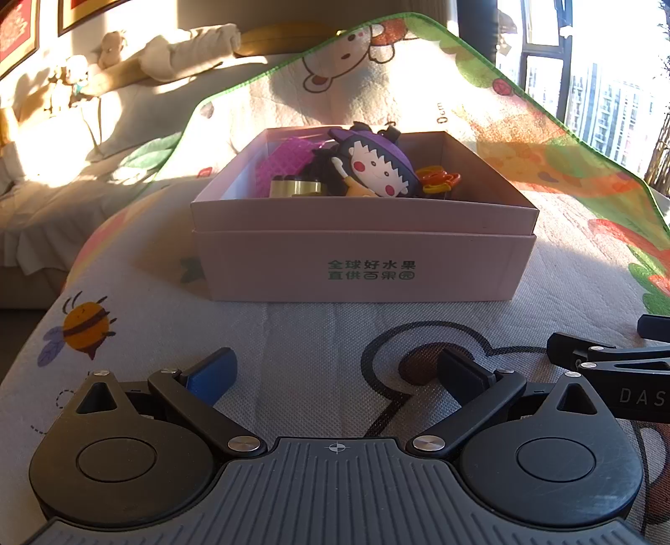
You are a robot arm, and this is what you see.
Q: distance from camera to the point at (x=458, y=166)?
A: Depth: 25.5 cm.
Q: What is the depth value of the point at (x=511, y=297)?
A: That's 18.4 cm.
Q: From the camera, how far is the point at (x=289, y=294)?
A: Estimated at 18.1 cm.
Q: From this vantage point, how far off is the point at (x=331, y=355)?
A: About 15.7 cm from the camera.
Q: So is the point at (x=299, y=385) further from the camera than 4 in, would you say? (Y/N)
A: Y
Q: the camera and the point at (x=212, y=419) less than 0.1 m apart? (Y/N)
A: Y
